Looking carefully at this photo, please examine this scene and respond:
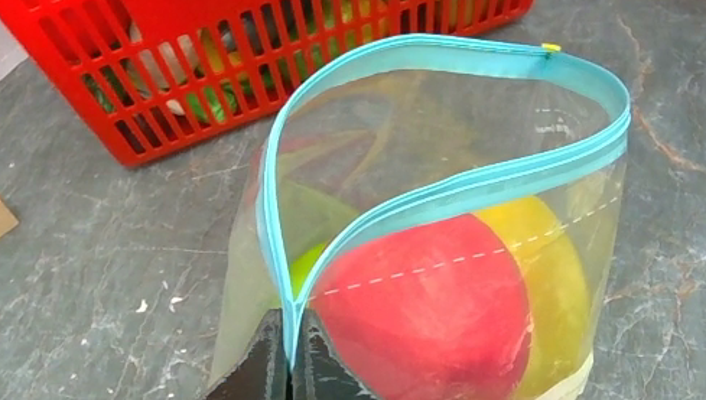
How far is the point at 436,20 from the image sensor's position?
0.533m

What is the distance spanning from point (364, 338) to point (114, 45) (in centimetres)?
33.7

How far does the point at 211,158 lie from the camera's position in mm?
517

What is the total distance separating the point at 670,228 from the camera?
41.2 centimetres

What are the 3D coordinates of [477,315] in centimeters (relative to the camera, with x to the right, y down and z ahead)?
(3.8, 3.6, 19.4)

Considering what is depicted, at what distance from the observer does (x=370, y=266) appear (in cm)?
17.9

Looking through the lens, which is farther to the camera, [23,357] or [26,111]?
[26,111]

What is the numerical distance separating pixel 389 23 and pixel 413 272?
0.361 meters

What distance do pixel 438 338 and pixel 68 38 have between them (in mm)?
336

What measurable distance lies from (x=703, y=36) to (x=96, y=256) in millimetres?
508

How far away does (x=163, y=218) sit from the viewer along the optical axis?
48.0 cm

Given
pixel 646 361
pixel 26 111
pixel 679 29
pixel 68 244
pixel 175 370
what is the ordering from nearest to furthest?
pixel 646 361 < pixel 175 370 < pixel 68 244 < pixel 679 29 < pixel 26 111

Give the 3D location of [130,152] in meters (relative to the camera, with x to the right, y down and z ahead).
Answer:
(-0.180, -0.038, 0.495)

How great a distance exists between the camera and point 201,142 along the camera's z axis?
0.531 m

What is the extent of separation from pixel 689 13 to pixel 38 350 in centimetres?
57.4

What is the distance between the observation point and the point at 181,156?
524 mm

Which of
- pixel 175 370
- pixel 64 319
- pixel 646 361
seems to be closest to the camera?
pixel 646 361

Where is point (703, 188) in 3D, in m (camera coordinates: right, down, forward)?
(0.229, -0.006, 0.430)

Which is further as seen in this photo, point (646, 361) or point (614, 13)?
point (614, 13)

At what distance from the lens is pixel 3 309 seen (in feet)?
1.450

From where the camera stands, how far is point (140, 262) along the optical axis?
0.454 m

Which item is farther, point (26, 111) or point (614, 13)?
point (26, 111)

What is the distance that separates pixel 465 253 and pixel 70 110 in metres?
0.517
